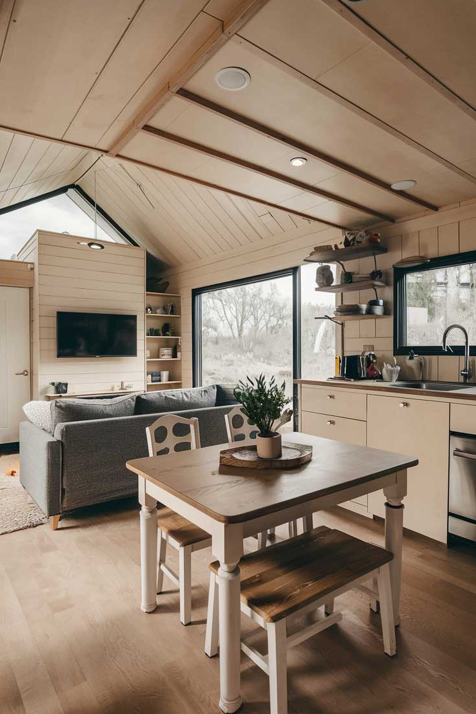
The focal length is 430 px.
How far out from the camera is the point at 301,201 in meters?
3.35

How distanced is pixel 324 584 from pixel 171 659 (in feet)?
2.41

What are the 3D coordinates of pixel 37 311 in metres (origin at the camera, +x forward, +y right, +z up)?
(5.58, -2.60, 0.58)

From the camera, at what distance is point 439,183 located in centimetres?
289

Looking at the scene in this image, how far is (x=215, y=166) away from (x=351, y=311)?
5.18ft

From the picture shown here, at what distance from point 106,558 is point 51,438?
0.91 metres

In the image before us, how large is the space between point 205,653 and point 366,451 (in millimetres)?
1095

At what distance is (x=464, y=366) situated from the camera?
3157mm

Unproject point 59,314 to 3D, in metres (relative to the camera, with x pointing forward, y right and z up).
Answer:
(5.64, -2.33, 0.56)

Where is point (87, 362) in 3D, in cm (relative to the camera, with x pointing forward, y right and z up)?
(597, -209, -7)

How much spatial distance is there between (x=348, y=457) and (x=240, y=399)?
21.7 inches

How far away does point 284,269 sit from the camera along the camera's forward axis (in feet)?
15.7

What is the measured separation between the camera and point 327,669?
65.6 inches

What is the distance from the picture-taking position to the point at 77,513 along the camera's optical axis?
129 inches

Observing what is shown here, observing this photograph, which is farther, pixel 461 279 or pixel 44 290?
pixel 44 290

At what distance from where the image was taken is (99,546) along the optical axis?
8.90 ft

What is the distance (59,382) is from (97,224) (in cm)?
265

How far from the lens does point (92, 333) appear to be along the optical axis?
593 cm

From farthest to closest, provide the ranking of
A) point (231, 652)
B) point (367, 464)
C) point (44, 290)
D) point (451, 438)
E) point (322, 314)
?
point (44, 290), point (322, 314), point (451, 438), point (367, 464), point (231, 652)

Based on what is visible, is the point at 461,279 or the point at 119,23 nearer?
the point at 119,23

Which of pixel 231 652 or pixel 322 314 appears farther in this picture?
pixel 322 314

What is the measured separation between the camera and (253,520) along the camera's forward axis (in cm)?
141

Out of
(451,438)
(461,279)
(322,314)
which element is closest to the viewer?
(451,438)
